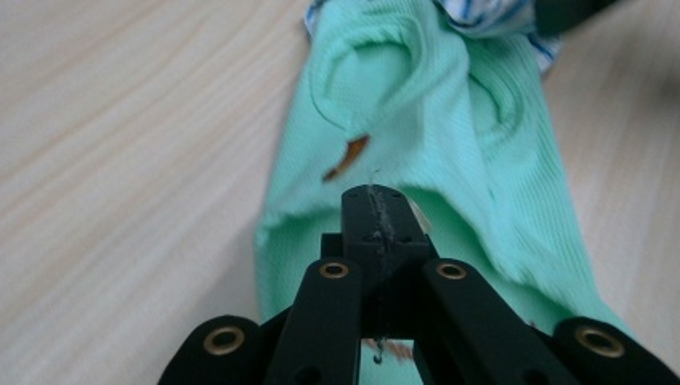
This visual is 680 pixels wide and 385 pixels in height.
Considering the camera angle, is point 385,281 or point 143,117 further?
point 143,117

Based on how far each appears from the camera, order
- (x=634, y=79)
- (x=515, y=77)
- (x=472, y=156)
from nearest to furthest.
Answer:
1. (x=472, y=156)
2. (x=515, y=77)
3. (x=634, y=79)

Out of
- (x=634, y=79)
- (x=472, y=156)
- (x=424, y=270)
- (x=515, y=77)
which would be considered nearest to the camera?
(x=424, y=270)

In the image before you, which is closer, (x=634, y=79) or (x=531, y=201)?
(x=531, y=201)

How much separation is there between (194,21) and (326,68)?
8.6 centimetres

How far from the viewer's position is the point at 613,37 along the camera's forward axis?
0.782 ft

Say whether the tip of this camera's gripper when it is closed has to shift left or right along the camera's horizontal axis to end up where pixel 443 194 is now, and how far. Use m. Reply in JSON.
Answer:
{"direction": "right", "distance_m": 0.033}

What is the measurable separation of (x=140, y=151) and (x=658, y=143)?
0.29 meters

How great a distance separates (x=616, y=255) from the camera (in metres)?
0.17

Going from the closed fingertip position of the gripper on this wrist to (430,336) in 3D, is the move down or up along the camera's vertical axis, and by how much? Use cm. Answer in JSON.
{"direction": "down", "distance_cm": 1.9}

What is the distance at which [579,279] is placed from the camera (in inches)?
6.33

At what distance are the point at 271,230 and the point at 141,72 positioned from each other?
114 millimetres

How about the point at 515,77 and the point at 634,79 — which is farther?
the point at 634,79

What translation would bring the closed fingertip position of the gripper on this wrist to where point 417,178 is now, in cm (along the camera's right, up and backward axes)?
(2.2, 1.3, -2.7)

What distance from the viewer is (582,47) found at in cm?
23.1

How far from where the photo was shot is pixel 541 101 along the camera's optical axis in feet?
0.62

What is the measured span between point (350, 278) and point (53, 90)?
0.19m

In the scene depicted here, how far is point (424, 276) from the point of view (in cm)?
6.6

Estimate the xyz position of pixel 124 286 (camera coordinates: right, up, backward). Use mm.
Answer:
(-88, -38, -141)

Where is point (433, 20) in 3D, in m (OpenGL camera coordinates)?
(0.048, 0.088, -0.176)

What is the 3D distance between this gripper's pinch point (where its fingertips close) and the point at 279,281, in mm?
57

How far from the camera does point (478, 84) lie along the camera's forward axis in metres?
0.20

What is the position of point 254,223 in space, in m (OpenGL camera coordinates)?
(-0.039, -0.014, -0.158)

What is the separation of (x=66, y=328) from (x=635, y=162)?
290 mm

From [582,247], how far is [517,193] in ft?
0.13

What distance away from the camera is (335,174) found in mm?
160

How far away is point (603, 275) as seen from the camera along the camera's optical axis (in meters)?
0.17
